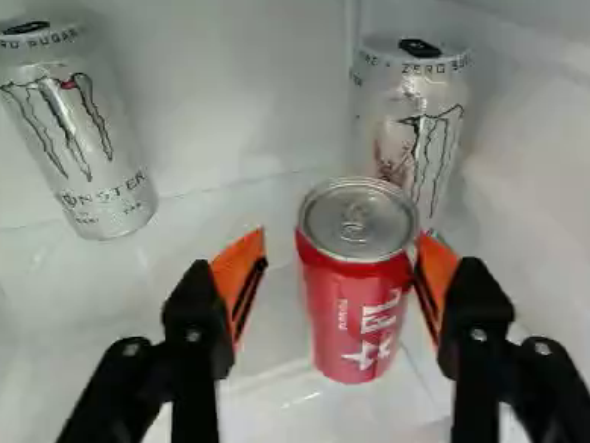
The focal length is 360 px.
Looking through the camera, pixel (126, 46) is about 27.6 cm away.
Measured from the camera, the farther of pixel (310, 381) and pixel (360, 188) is pixel (310, 381).
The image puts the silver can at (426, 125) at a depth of 17.0 cm.
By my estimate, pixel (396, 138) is 17.8 cm from the camera.
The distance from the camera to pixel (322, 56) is 31.4 cm.
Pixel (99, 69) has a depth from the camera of 23.4 cm.
